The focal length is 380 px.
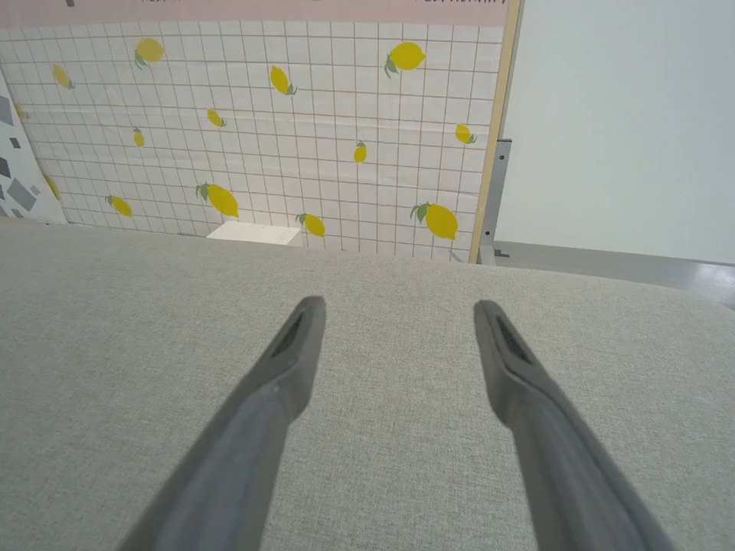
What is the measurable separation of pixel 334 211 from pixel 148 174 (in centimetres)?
53.0

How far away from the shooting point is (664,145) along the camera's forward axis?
87.0 centimetres

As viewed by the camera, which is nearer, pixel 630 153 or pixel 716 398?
pixel 716 398

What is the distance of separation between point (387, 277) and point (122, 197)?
1.030 metres

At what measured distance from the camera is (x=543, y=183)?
3.232 feet

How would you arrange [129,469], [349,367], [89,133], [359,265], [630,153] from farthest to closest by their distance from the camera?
[89,133], [630,153], [359,265], [349,367], [129,469]

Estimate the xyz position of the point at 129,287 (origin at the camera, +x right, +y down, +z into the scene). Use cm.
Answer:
(-24.3, 1.2, 39.3)

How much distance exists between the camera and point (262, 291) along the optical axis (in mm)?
382

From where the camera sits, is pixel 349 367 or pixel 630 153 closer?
pixel 349 367

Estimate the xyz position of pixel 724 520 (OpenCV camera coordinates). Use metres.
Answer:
(0.210, 0.145, 0.200)

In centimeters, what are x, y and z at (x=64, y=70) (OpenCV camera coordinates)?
(-75.1, -51.1, 93.1)

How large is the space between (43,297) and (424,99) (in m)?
0.722

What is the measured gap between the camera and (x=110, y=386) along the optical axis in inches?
11.00

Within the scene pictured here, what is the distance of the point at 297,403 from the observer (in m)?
0.088

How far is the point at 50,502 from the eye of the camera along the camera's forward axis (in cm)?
21.4

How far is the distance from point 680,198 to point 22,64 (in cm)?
173.0

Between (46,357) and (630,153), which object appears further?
(630,153)

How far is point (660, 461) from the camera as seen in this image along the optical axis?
0.231 metres

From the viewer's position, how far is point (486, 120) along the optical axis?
78.2 cm

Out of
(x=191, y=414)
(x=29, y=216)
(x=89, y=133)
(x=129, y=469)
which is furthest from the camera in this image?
(x=29, y=216)

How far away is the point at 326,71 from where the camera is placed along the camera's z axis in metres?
0.804

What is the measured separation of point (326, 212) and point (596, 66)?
2.375 feet

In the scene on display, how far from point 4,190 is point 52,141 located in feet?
1.032
